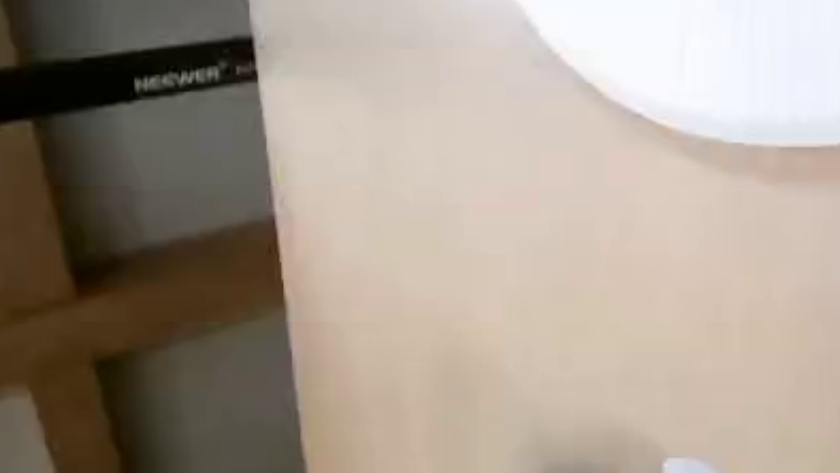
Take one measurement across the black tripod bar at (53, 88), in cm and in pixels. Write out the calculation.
Actual span ≈ 2.6 cm
Edges: (49, 62), (58, 113)
Apparent span = √((58 - 49)² + (113 - 62)²) = 52 px
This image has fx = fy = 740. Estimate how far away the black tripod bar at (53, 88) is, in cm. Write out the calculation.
Depth = focal length × actual span / apparent span = 740 × 2.6 / 52 = 37.0 cm
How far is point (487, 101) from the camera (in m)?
0.20
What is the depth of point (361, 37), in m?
0.26
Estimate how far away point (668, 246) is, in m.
0.16
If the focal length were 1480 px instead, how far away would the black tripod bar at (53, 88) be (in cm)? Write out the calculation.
Depth = focal length × actual span / apparent span = 1480 × 2.6 / 52 = 74.0 cm
